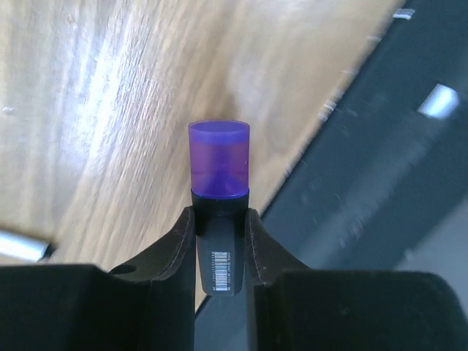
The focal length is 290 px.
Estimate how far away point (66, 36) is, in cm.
11.7
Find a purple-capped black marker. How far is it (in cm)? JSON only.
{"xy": [218, 142], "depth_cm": 11.7}
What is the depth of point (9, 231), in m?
0.162
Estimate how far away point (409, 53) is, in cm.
14.0
